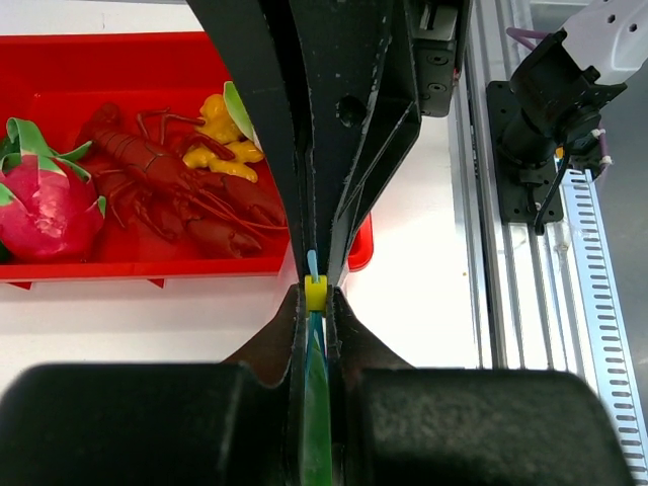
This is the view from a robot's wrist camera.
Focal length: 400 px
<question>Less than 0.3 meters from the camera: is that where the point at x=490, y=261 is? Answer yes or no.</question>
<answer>no</answer>
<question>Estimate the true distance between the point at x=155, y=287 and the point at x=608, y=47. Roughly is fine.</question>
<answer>0.48 meters</answer>
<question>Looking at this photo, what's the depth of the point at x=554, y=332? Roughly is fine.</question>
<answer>0.41 meters</answer>
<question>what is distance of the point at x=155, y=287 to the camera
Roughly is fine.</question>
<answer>0.43 meters</answer>
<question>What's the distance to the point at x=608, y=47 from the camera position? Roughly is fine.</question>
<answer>0.32 meters</answer>
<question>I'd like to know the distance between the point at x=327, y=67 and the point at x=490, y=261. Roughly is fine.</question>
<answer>0.41 meters</answer>
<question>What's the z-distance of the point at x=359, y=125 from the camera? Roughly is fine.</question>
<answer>0.11 meters</answer>
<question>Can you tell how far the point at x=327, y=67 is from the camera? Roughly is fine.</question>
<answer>0.09 meters</answer>
